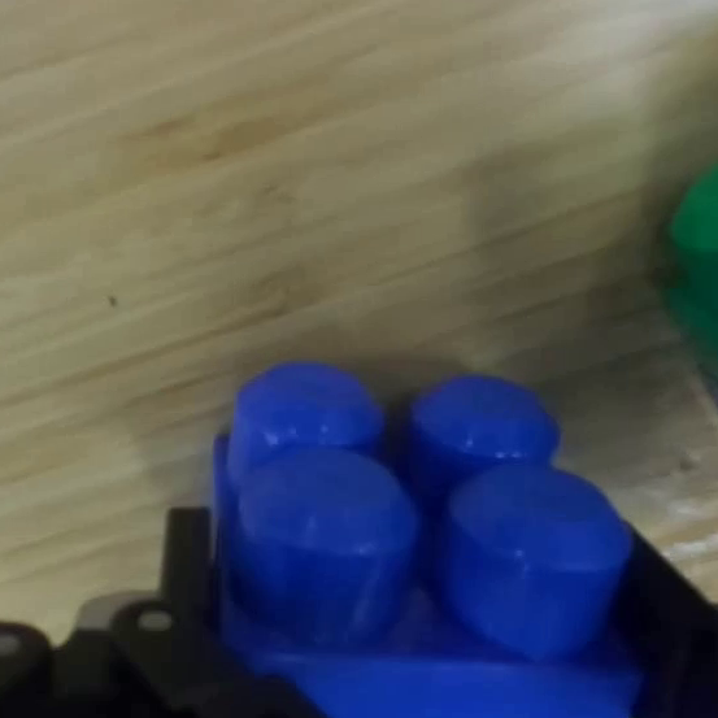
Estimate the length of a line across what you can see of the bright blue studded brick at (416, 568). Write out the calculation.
Physical size ~ 5.7 cm
Opposite edges: (221, 568), (619, 568)
Size in pixels = 619 - 221 = 398 px
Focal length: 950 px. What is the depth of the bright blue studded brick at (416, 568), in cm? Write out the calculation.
Distance = focal length * physical size / size in pixels = 950 * 5.7 / 398 = 13.6 cm
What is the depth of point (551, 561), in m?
0.13
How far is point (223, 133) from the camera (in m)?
0.16
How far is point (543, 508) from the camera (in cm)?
13.8
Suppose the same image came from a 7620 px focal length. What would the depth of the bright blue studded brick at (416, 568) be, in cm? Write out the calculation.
Distance = focal length * physical size / size in pixels = 7620 * 5.7 / 398 = 109.1 cm
